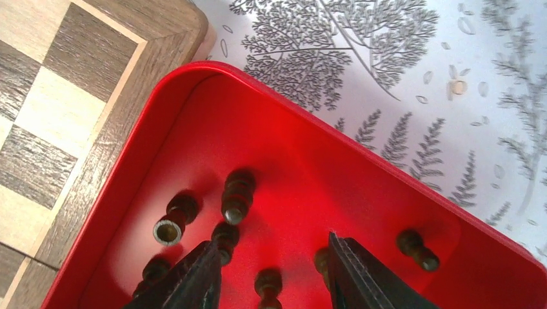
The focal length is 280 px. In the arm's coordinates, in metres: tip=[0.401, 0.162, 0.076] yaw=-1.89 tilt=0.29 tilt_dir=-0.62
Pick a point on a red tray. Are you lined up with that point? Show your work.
Red tray: pixel (217, 125)
Spot straight below the gripper: (272, 197)
Error right in the picture ≈ -0.028 m
Error up in the picture ≈ 0.041 m
Picture right, in the arm's axes = (cos(yaw), sin(yaw)) = (cos(-1.89), sin(-1.89)) = (-0.314, -0.949)
Picture up, in the arm's axes = (-sin(yaw), cos(yaw)) = (0.949, -0.314)
Move = error right × picture right + error up × picture up = -0.028 × (-0.314, -0.949) + 0.041 × (0.949, -0.314) = (0.048, 0.014) m
Target = tip + move = (0.401, 0.162) + (0.048, 0.014) = (0.449, 0.176) m
Length of the move = √(0.048² + 0.014²) = 0.050 m
Lined up (within 0.02 m)? 0.050 ≥ 0.02, so no
